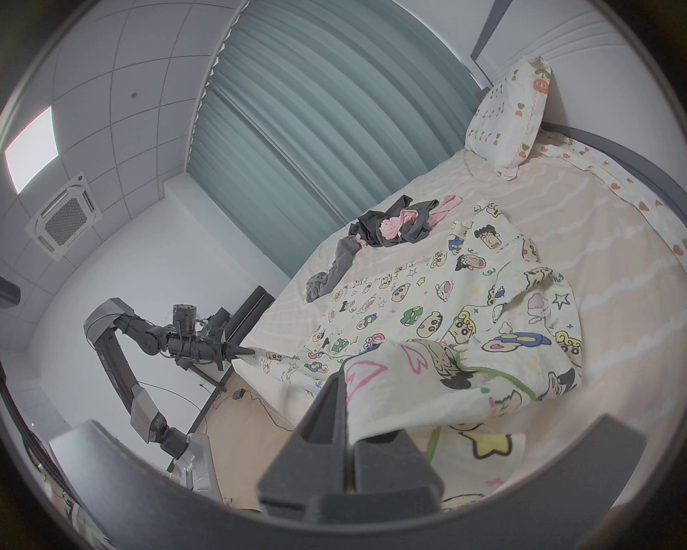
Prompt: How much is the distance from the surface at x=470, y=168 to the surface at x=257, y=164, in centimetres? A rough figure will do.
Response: 212 centimetres

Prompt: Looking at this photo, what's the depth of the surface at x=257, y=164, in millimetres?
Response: 1827 millimetres

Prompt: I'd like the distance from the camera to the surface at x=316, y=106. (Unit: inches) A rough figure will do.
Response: 49 inches

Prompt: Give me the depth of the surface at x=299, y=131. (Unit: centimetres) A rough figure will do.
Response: 145 centimetres

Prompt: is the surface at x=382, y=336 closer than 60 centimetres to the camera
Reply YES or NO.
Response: YES

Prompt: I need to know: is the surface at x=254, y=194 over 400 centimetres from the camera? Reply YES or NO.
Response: NO

